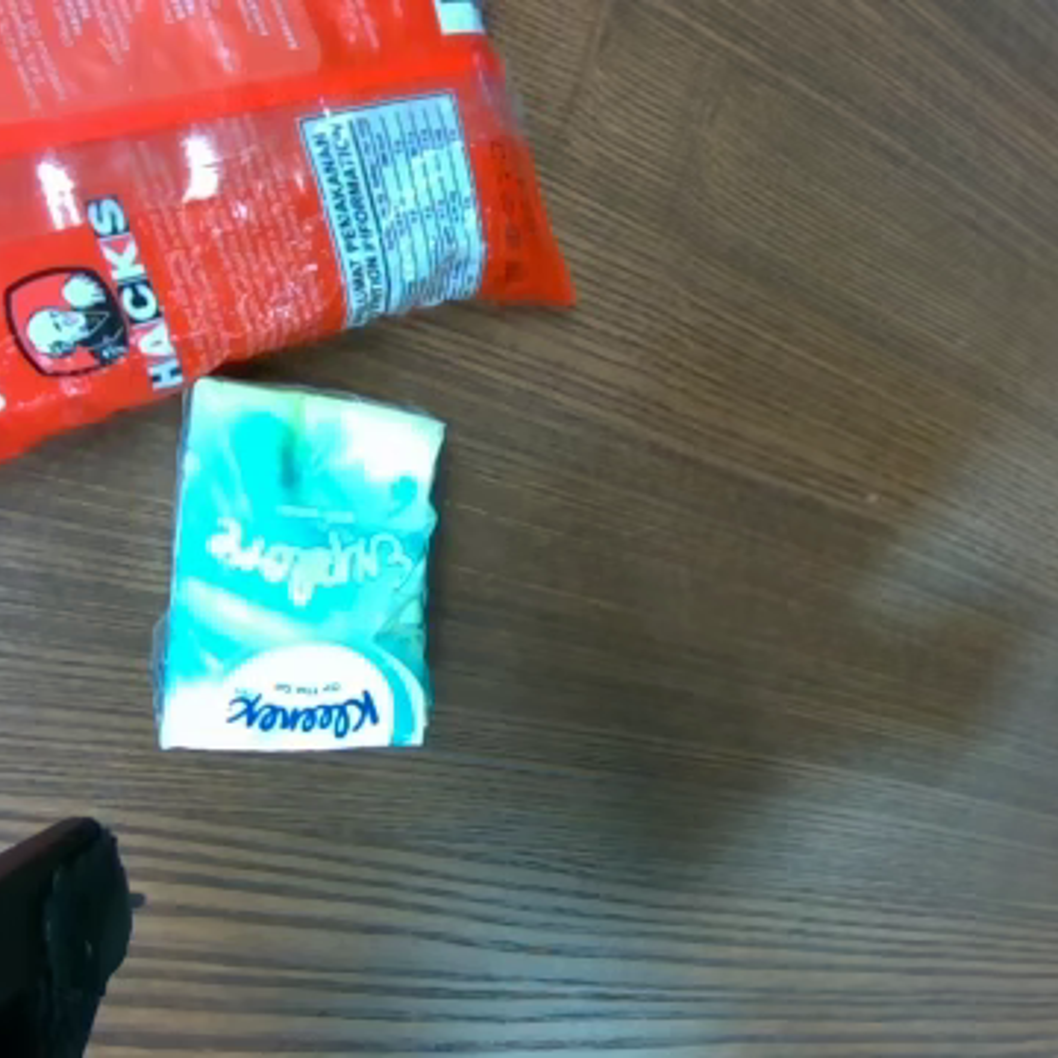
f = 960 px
* **the packet seen at (x=289, y=671)_width:** 4.9 cm.
* **the packet seen at (x=289, y=671) camera distance:** 18.7 cm.
* **the packet seen at (x=289, y=671) estimated length:** 7.1 cm.
